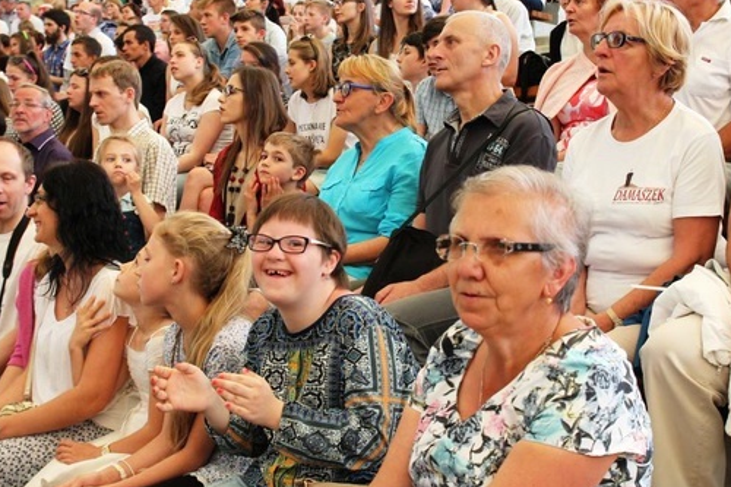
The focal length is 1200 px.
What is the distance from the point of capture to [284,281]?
2.98 metres

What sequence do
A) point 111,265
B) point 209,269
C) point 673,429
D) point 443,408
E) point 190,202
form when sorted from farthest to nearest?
point 190,202, point 111,265, point 209,269, point 673,429, point 443,408

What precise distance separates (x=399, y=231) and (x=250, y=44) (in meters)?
3.39

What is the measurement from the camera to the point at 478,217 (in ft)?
7.04

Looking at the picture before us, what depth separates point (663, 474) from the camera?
2.75 m

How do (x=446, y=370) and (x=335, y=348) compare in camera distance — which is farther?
(x=335, y=348)

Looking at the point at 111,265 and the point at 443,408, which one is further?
the point at 111,265

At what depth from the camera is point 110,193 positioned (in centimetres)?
427

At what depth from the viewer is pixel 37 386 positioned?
417 centimetres

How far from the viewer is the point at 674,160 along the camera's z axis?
3244mm

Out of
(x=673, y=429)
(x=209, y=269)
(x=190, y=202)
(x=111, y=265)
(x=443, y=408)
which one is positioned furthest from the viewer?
(x=190, y=202)

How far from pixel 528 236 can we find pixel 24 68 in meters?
7.98

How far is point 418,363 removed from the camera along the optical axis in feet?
11.1

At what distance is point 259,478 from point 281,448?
11.7 inches

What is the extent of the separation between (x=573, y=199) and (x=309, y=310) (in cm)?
100

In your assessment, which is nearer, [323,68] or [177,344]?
[177,344]

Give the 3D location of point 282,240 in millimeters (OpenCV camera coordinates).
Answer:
(-208, -7, 3033)

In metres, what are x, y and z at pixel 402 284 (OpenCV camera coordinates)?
(0.12, 0.14, 3.96)

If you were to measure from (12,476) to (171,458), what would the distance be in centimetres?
83

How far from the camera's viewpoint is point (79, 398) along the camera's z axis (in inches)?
154

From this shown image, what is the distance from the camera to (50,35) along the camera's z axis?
44.6 feet

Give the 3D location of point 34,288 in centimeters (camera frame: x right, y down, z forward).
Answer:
(-118, 16, 433)

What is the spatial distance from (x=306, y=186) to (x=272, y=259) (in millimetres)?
2274
